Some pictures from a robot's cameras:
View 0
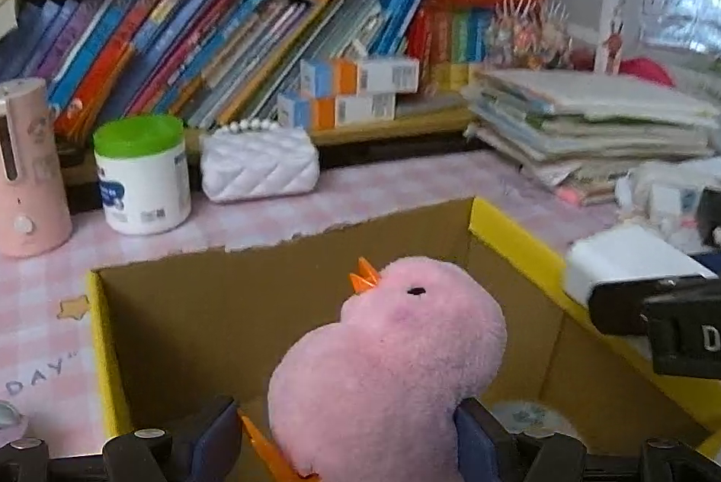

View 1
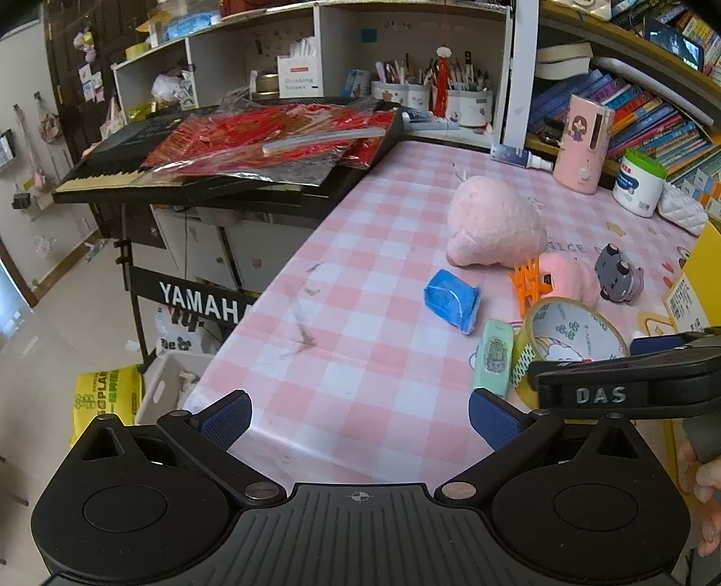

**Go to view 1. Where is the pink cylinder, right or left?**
right

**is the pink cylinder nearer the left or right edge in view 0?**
left

